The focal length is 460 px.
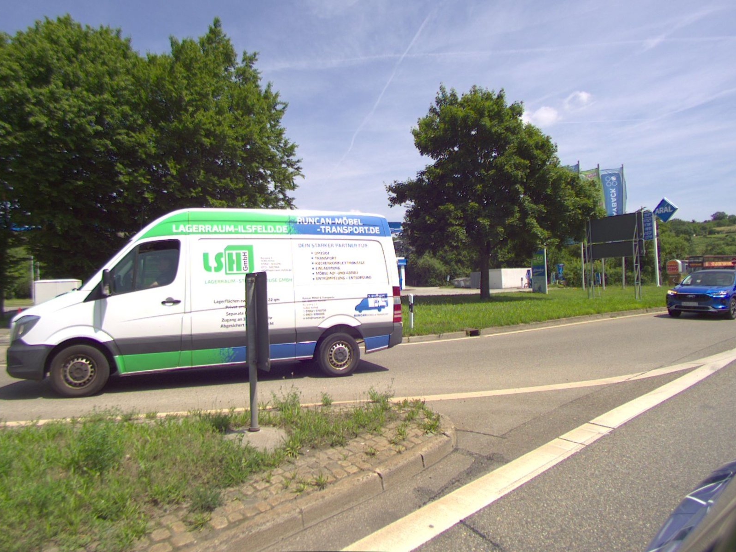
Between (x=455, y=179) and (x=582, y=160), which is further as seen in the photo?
(x=582, y=160)

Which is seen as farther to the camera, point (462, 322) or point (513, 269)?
point (513, 269)

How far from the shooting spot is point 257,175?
20.6m

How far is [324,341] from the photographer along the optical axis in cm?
755

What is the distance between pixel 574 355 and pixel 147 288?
7789 millimetres

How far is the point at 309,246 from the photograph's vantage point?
718cm

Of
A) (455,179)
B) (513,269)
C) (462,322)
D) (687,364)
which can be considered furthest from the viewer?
(513,269)

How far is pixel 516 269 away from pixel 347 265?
173 ft

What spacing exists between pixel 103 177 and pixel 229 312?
43.2ft

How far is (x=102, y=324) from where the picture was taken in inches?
230

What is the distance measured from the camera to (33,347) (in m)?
5.50

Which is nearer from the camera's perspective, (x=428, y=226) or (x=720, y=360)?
(x=720, y=360)

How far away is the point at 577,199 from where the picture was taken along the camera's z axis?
24203mm

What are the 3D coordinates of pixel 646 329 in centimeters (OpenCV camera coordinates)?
(765, 141, 1326)

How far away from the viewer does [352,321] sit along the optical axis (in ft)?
24.0

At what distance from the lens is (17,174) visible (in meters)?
14.3

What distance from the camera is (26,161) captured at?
1433 centimetres

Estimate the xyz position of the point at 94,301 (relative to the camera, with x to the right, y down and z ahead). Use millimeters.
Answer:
(-3649, 334, 5844)

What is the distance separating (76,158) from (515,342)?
16831mm

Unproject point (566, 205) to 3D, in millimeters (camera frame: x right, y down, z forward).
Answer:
(10386, -3558, 24813)

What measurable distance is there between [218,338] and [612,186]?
3932 centimetres

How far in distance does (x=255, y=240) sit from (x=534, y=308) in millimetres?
13626

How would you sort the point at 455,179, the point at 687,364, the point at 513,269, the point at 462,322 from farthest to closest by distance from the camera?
1. the point at 513,269
2. the point at 455,179
3. the point at 462,322
4. the point at 687,364
